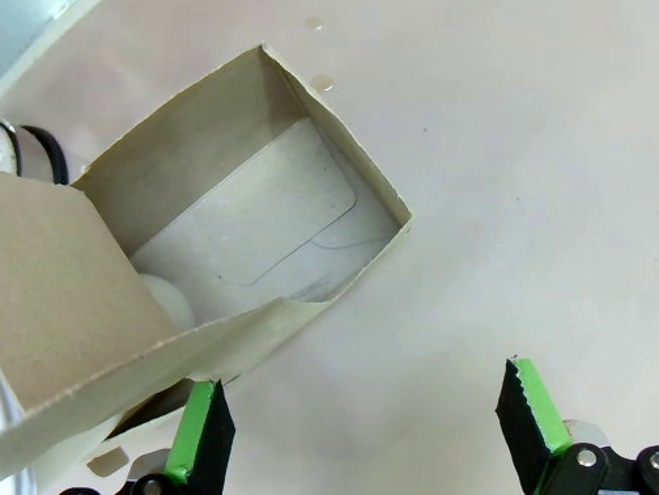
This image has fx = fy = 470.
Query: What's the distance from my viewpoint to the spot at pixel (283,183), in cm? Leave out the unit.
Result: 25.0
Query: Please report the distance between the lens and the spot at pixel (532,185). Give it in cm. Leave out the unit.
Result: 23.1
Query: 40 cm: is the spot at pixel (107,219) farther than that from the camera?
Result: No
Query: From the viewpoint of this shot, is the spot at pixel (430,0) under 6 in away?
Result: No
